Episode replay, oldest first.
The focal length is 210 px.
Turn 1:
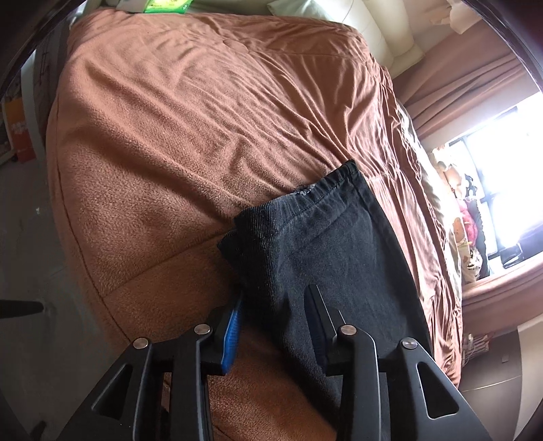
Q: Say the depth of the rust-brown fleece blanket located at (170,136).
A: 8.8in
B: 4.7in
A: B: 4.7in
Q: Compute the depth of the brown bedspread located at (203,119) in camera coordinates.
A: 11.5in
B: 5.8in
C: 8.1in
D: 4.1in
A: B: 5.8in
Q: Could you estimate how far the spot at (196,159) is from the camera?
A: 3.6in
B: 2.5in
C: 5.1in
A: C: 5.1in
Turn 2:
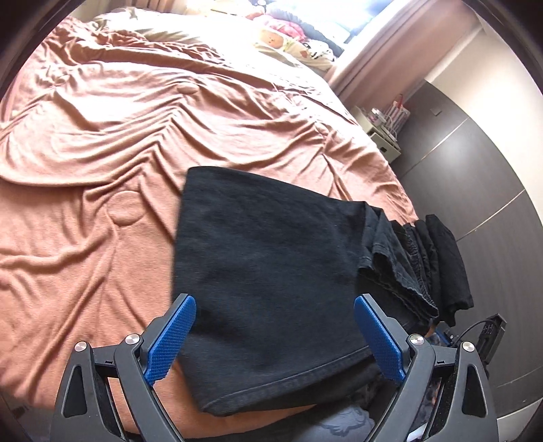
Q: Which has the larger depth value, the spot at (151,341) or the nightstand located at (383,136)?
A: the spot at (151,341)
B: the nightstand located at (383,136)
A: B: the nightstand located at (383,136)
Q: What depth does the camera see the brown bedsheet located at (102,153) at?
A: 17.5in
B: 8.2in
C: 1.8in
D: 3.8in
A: B: 8.2in
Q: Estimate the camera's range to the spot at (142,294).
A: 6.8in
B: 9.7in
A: A: 6.8in
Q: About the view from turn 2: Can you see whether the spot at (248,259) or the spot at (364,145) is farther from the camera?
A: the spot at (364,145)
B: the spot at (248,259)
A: A: the spot at (364,145)
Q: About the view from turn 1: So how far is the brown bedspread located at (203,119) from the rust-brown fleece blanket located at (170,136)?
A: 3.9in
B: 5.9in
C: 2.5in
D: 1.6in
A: D: 1.6in
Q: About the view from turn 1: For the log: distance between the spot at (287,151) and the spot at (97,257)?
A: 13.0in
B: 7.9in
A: B: 7.9in
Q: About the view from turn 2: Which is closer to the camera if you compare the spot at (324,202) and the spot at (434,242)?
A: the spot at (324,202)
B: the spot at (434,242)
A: A: the spot at (324,202)
